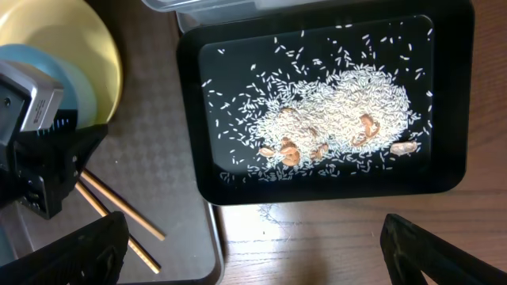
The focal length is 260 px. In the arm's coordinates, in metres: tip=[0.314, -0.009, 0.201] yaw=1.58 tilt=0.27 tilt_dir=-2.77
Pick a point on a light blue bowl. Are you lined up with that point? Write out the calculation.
Light blue bowl: pixel (80, 99)
Going straight down, the gripper lands at: (269, 139)
Error right in the picture: about -0.213 m
Error up in the picture: about 0.046 m
Picture right, in the arm's axes = (cos(yaw), sin(yaw)) = (cos(1.58), sin(1.58)) = (-0.009, 1.000)
Picture up, in the arm's axes = (-sin(yaw), cos(yaw)) = (-1.000, -0.009)
Move = error right * picture right + error up * picture up = -0.213 * (-0.009, 1.000) + 0.046 * (-1.000, -0.009) = (-0.044, -0.213) m
New position = tip + move = (0.314, -0.009) + (-0.044, -0.213) = (0.270, -0.222) m
Distance to move = sqrt((-0.044)^2 + (-0.213)^2) = 0.217 m
Lined up (within 0.02 m)? 0.217 >= 0.02, so no
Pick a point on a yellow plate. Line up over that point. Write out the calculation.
Yellow plate: pixel (57, 26)
Going straight down, the gripper lands at: (269, 139)
Error right in the picture: about -0.250 m
Error up in the picture: about 0.129 m
Picture right, in the arm's axes = (cos(yaw), sin(yaw)) = (cos(1.58), sin(1.58)) = (-0.009, 1.000)
Picture up, in the arm's axes = (-sin(yaw), cos(yaw)) = (-1.000, -0.009)
Move = error right * picture right + error up * picture up = -0.250 * (-0.009, 1.000) + 0.129 * (-1.000, -0.009) = (-0.127, -0.251) m
New position = tip + move = (0.314, -0.009) + (-0.127, -0.251) = (0.187, -0.260) m
Distance to move = sqrt((-0.127)^2 + (-0.251)^2) = 0.281 m
Already lined up (within 0.02 m)? 0.281 >= 0.02, so no
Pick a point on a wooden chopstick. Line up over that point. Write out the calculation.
Wooden chopstick: pixel (85, 192)
Going straight down, the gripper lands at: (269, 139)
Error right in the picture: about -0.245 m
Error up in the picture: about -0.079 m
Picture right, in the arm's axes = (cos(yaw), sin(yaw)) = (cos(1.58), sin(1.58)) = (-0.009, 1.000)
Picture up, in the arm's axes = (-sin(yaw), cos(yaw)) = (-1.000, -0.009)
Move = error right * picture right + error up * picture up = -0.245 * (-0.009, 1.000) + (-0.079) * (-1.000, -0.009) = (0.081, -0.244) m
New position = tip + move = (0.314, -0.009) + (0.081, -0.244) = (0.395, -0.253) m
Distance to move = sqrt(0.081^2 + (-0.244)^2) = 0.257 m
Already lined up (within 0.02 m)? 0.257 >= 0.02, so no
